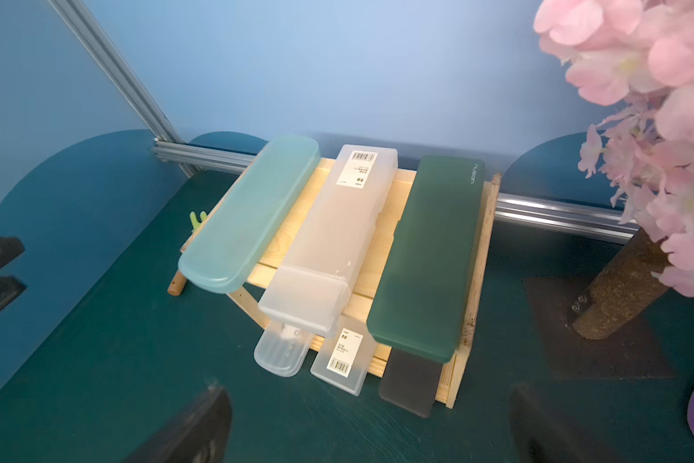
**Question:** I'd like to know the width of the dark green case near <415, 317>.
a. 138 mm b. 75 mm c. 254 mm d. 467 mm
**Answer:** b. 75 mm

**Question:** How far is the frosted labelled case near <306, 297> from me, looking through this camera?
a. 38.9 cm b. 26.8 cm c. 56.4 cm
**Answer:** b. 26.8 cm

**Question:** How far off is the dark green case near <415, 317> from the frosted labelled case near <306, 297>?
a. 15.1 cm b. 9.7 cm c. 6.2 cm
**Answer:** b. 9.7 cm

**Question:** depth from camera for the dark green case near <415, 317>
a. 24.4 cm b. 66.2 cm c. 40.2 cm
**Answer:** a. 24.4 cm

